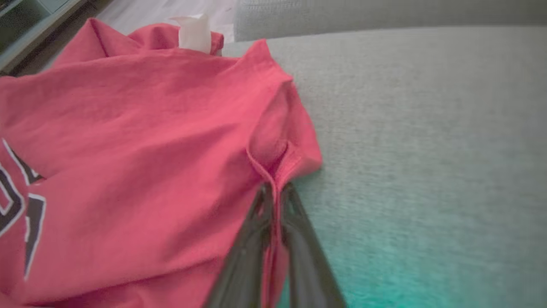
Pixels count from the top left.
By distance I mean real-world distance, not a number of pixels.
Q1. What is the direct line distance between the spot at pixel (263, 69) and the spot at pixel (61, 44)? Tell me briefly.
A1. Estimated: 2268 millimeters.

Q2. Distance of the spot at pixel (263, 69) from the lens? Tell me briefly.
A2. Close to 167 millimeters.

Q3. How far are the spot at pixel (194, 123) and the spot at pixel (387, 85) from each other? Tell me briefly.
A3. approx 129 millimeters

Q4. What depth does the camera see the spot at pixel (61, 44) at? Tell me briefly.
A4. The depth is 1504 millimeters.

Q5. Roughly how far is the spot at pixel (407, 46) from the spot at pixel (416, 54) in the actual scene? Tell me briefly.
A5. It's about 12 millimeters.

